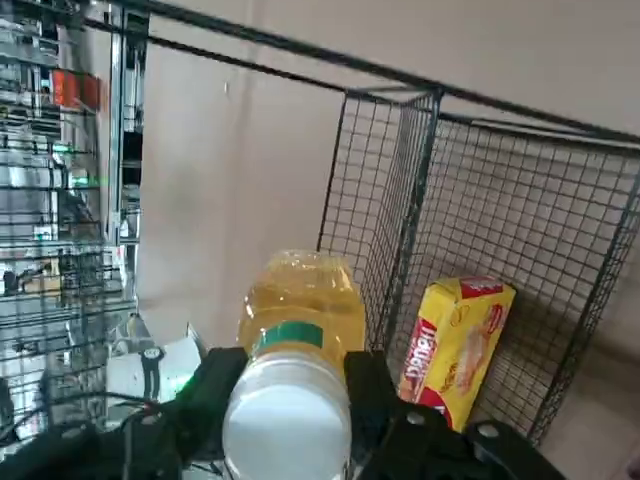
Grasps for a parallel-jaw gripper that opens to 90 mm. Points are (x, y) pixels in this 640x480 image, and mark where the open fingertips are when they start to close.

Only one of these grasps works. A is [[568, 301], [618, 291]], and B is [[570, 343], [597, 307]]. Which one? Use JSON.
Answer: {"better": "A", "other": "finger_hits_object"}

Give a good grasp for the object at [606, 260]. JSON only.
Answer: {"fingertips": [[578, 282], [615, 294]]}

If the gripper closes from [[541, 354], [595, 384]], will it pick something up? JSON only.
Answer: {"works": true}

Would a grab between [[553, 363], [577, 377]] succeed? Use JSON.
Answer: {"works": true}

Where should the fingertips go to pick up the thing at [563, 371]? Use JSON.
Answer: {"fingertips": [[545, 366], [578, 387]]}

